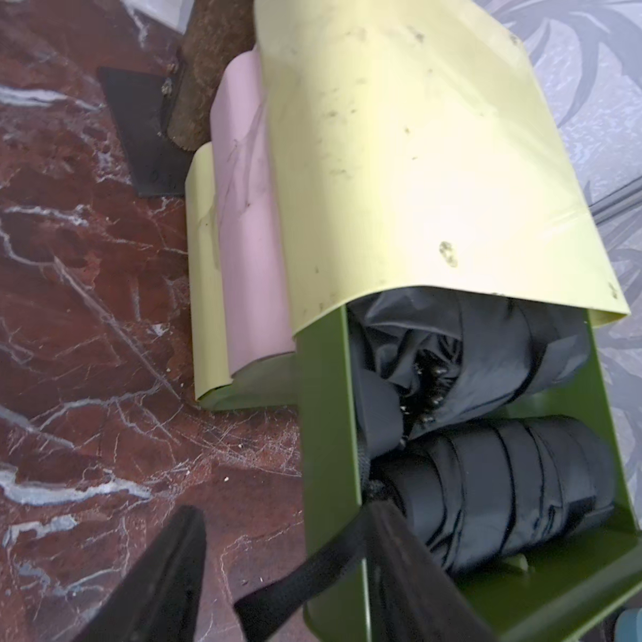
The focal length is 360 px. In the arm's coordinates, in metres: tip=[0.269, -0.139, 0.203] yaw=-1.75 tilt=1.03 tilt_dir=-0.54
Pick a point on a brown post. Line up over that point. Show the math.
Brown post: at (220, 25)
Going straight down, the gripper lands at: (142, 516)
Offset right in the picture ≈ -0.020 m (measured in the arm's xy plane; from this camera angle, the point appears right of the landing spot)
Offset up in the picture ≈ 0.307 m
Picture right, in the arm's axes = (cos(yaw), sin(yaw)) = (cos(-1.75), sin(-1.75)) = (-0.178, -0.984)
Picture up, in the arm's axes = (-sin(yaw), cos(yaw)) = (0.984, -0.178)
Move = offset right * picture right + offset up * picture up = -0.020 * (-0.178, -0.984) + 0.307 * (0.984, -0.178) = (0.306, -0.035) m
Goal = tip + move = (0.269, -0.139) + (0.306, -0.035) = (0.575, -0.174) m
Length of the move = sqrt(0.306^2 + (-0.035)^2) = 0.308 m
Lined up before moving (within 0.02 m)? 0.308 >= 0.02, so no
